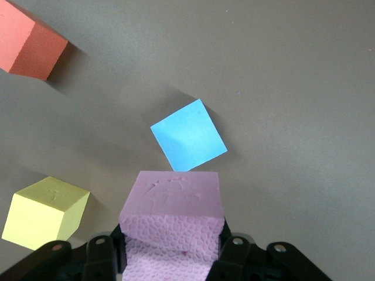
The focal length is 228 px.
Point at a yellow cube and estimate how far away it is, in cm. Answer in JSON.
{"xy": [45, 211], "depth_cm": 25.2}
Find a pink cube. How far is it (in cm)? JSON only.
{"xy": [171, 225], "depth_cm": 12.7}
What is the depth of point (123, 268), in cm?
12.9
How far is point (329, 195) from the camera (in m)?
0.297
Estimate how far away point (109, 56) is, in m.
0.281
